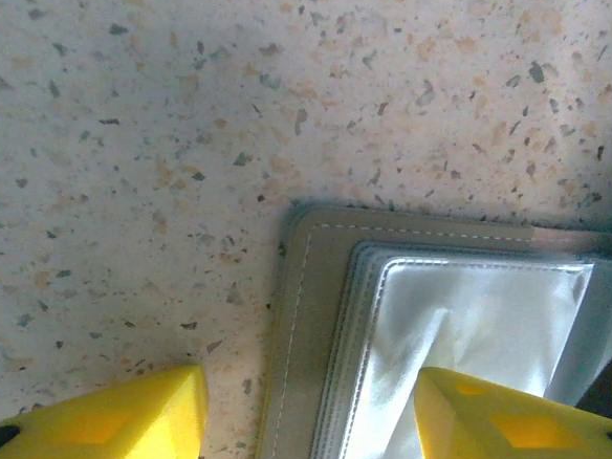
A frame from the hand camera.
How distant is the spot at pixel x=179, y=296 from the spot at pixel x=57, y=328 in inches? -> 1.0
The spot at pixel x=131, y=347 is how far from the camera in inches? -> 3.4
i need the depth for the spot at pixel x=179, y=296
In inches, please. -> 3.4
